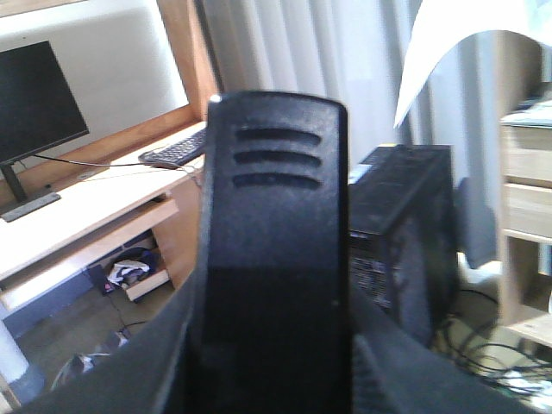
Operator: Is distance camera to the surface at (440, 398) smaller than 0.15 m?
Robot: yes
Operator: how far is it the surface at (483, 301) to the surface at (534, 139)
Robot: 0.66 m
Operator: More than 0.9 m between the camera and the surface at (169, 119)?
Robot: yes
